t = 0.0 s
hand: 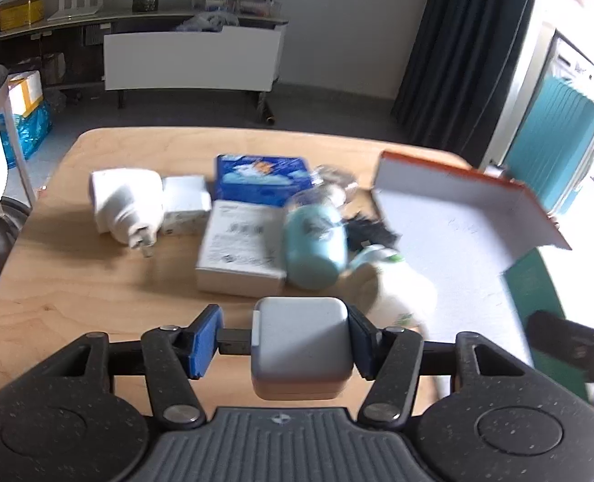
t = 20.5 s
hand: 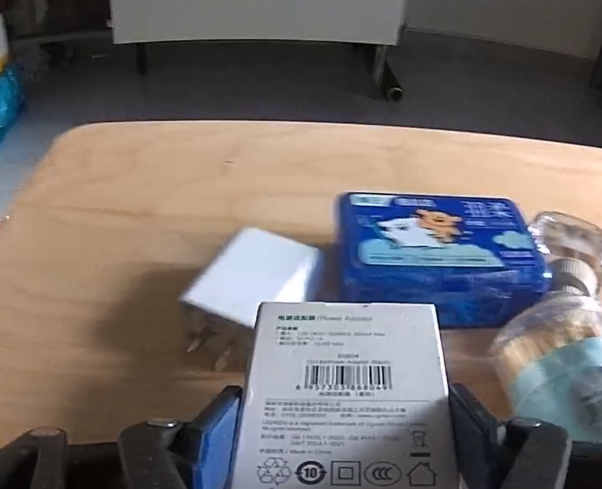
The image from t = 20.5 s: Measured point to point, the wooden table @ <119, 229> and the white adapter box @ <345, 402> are 18 cm apart.
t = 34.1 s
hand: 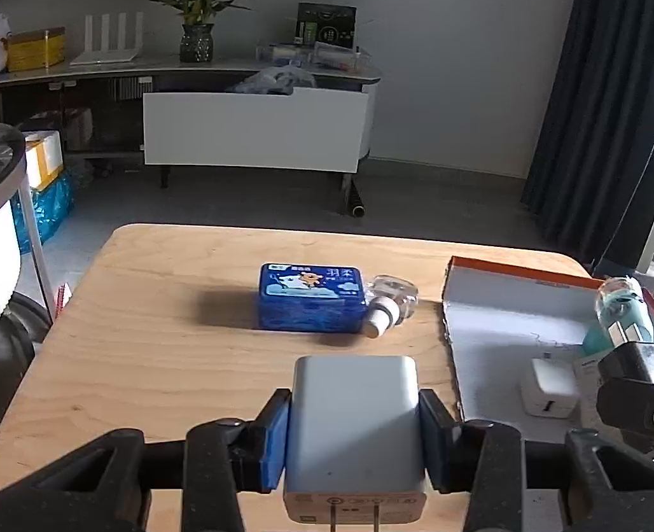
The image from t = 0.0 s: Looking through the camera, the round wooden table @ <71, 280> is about 21 cm away.
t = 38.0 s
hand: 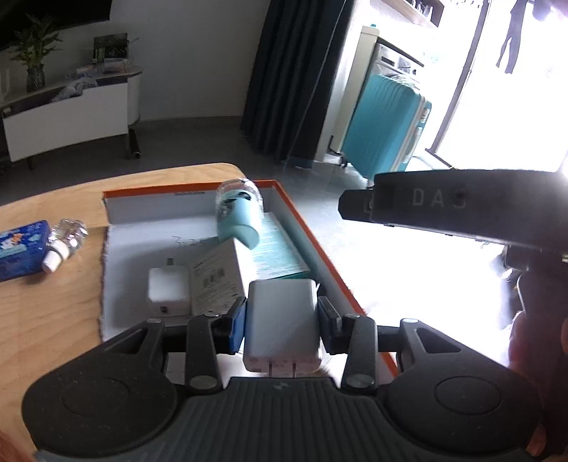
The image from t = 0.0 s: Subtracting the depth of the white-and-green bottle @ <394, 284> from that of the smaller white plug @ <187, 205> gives 6 cm.
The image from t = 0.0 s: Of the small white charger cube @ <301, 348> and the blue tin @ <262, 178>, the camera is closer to the small white charger cube.
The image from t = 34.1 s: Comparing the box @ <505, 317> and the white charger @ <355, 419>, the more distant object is the box.
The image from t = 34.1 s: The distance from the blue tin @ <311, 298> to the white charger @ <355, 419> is 26 cm.
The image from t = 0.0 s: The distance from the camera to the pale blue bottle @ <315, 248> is 23 cm.
